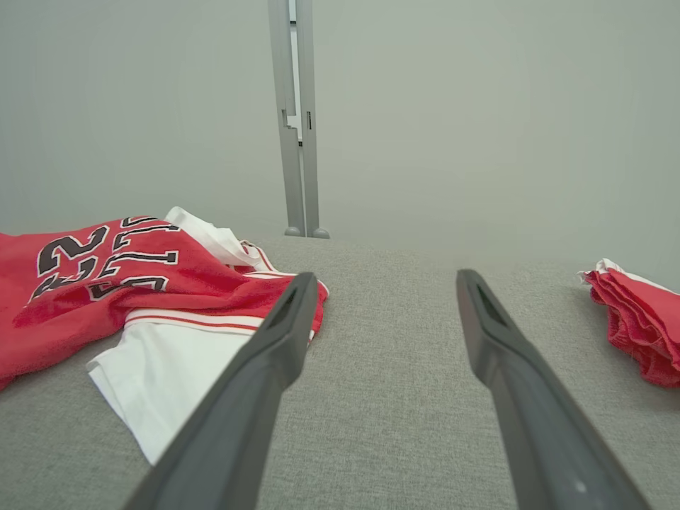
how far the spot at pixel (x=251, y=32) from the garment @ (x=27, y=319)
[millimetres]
about 622 mm

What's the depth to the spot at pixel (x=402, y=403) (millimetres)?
about 243 mm

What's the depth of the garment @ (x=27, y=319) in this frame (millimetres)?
about 317 mm

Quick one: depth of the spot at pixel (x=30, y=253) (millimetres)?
about 378 mm

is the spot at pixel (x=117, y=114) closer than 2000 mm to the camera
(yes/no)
yes

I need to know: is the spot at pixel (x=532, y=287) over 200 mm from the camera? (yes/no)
yes

